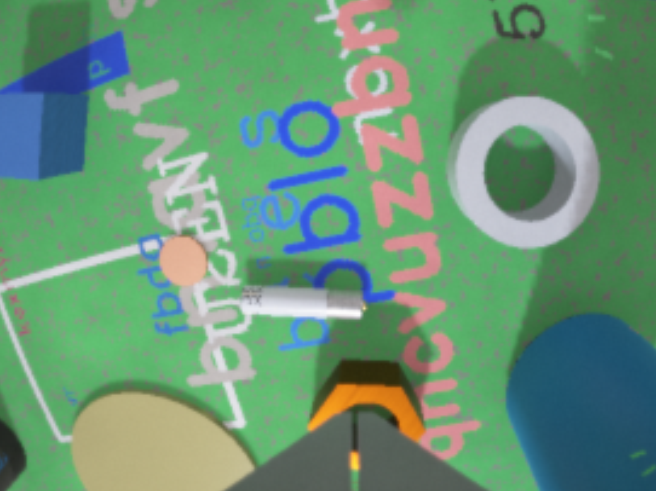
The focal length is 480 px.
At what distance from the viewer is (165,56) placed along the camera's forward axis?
0.162 meters

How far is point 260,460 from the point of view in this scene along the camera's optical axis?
0.654 feet

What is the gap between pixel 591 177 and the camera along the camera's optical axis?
0.141 metres

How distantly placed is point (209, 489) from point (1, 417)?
12.7cm

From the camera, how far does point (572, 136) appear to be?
0.455ft

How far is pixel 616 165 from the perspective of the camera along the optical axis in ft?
0.515

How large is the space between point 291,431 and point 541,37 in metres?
0.185

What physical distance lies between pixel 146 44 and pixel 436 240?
0.427 ft

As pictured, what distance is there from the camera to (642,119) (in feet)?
0.498

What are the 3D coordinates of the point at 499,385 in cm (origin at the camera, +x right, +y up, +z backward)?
(7.0, -5.6, -18.1)

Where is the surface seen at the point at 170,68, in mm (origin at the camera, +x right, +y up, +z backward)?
(-57, 66, -163)

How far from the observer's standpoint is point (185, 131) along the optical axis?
16.8cm

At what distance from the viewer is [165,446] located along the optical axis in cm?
19.7
